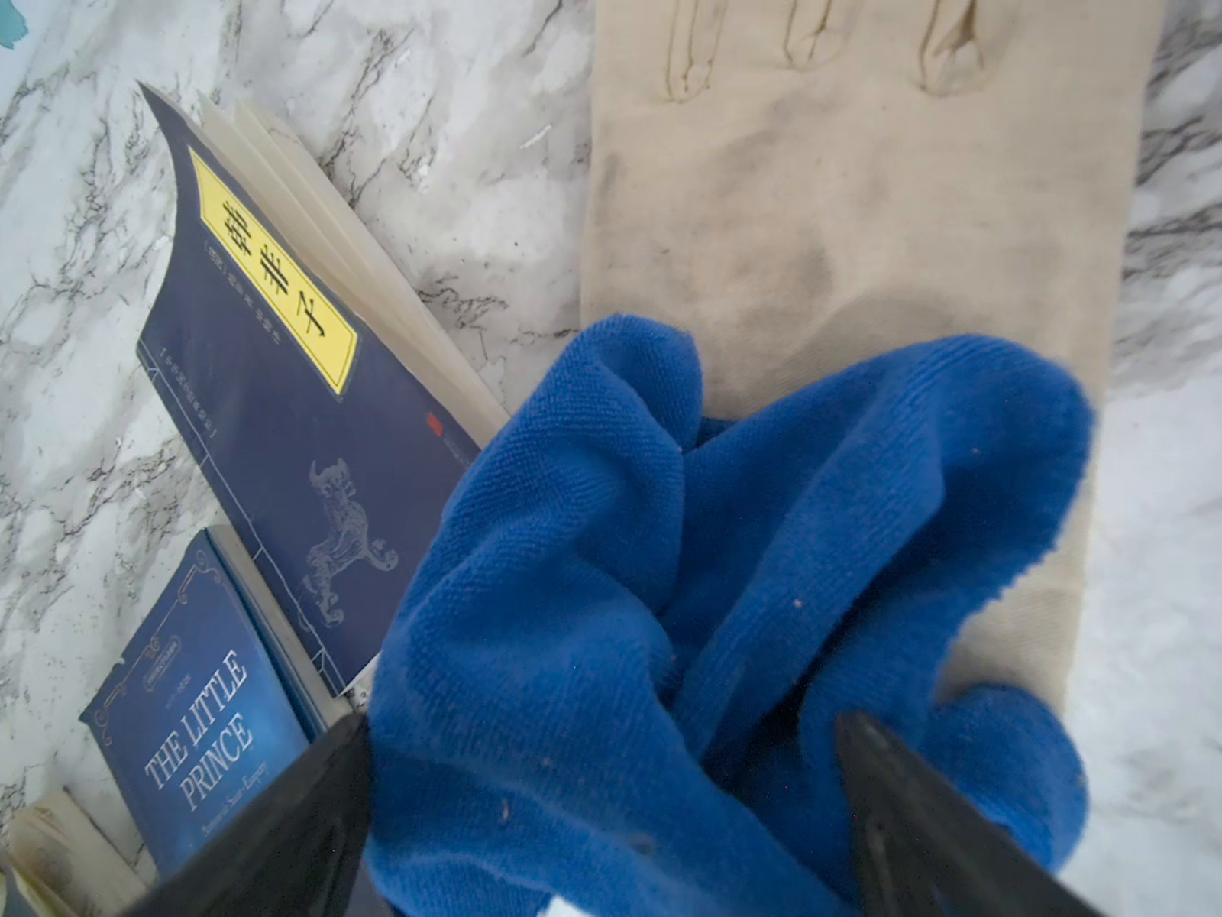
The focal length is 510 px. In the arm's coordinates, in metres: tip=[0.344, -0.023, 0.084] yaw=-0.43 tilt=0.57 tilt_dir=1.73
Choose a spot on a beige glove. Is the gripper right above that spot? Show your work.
Beige glove: at (845, 199)
Where the gripper would land: (673, 620)
Offset right in the image: about 0.048 m
Offset up in the image: about 0.113 m
Image right, in the arm's axes = (cos(yaw), sin(yaw)) = (cos(-0.43), sin(-0.43)) = (0.909, -0.417)
Image up, in the arm's axes = (-sin(yaw), cos(yaw)) = (0.417, 0.909)
Move = offset right * image right + offset up * image up = 0.048 * (0.909, -0.417) + 0.113 * (0.417, 0.909) = (0.091, 0.083) m
Target = tip + move = (0.344, -0.023) + (0.091, 0.083) = (0.435, 0.060) m
Length of the move = sqrt(0.091^2 + 0.083^2) = 0.123 m
Lined up (within 0.02 m)? 0.123 >= 0.02, so no
